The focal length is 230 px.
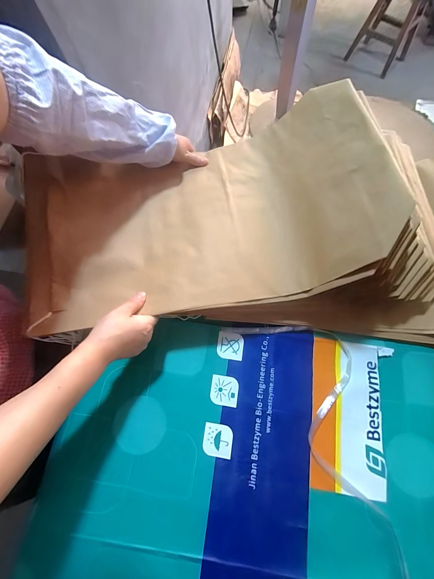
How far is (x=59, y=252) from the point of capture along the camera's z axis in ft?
1.357

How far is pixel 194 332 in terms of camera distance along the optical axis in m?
0.458

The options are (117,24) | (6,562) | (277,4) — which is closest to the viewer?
(117,24)

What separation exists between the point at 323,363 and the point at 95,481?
444 mm

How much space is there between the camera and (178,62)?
0.754m

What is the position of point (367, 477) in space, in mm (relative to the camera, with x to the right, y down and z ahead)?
(250, 311, 387)

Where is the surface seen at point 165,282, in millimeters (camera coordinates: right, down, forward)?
(-88, -12, 400)

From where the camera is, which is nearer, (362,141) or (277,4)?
(362,141)

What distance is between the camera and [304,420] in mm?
414

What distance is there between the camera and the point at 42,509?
1.263 feet

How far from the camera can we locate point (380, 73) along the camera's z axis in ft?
5.513

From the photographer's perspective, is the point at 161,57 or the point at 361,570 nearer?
the point at 361,570

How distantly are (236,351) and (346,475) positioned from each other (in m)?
0.265

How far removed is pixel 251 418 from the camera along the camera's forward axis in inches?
16.38

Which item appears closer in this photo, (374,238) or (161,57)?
(374,238)

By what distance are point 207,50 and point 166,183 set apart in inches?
35.26

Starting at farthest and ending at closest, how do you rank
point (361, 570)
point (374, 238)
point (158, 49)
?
point (158, 49) > point (361, 570) > point (374, 238)

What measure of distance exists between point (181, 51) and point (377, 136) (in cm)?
77.0

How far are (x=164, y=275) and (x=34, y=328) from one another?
224 mm

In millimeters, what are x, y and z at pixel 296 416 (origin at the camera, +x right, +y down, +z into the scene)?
(142, 226, 416)

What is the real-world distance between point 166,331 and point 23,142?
0.343 m

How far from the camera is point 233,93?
1362 millimetres

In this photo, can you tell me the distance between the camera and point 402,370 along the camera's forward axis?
437 millimetres
